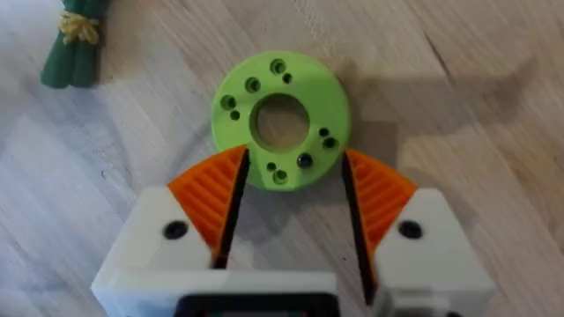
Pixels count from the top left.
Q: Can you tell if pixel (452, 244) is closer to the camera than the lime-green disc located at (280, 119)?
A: Yep
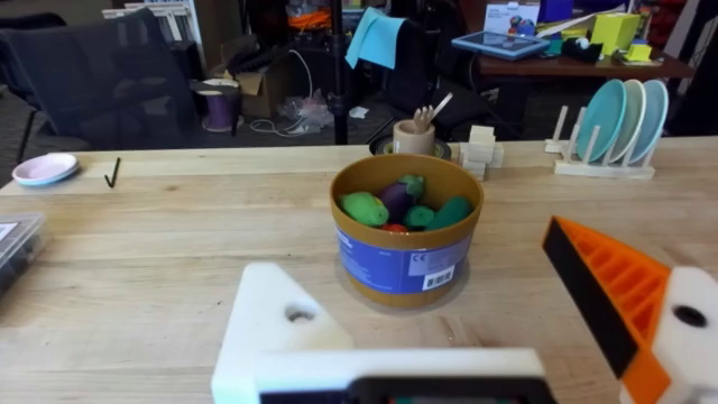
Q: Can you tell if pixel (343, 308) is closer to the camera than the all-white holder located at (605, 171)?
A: Yep
